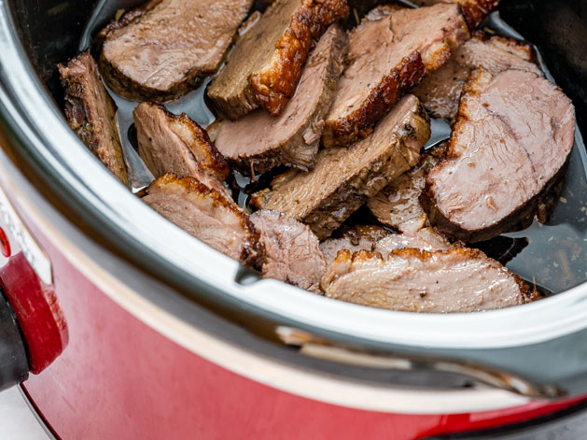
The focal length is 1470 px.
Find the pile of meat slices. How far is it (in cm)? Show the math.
Position in the image: (332, 104)
Opposite edges: (143, 7), (538, 213)
Apparent span = √((538 − 143)² + (213 − 7)²) = 445 px
Physical span ≈ 18.5 cm
Depth = focal length × physical span ÷ apparent span = 1470 × 18.5 ÷ 445 = 61.1 cm
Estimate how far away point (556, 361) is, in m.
0.431
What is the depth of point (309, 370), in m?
0.436
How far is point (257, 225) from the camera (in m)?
0.556
